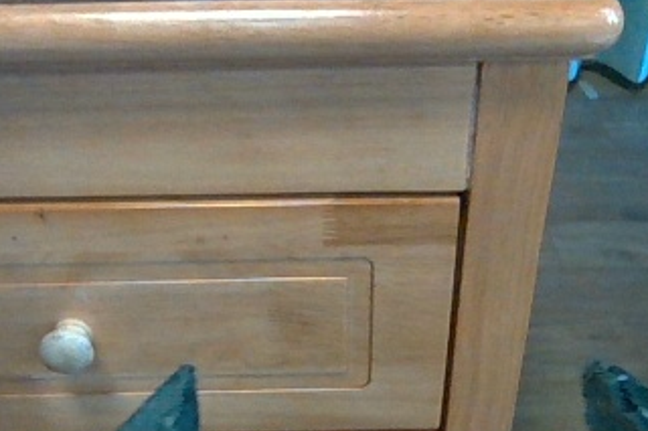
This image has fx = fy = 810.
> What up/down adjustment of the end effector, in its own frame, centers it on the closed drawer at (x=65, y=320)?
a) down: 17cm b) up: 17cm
a
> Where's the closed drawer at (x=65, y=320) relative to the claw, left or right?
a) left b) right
a
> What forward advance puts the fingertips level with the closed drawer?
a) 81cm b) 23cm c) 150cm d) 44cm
b
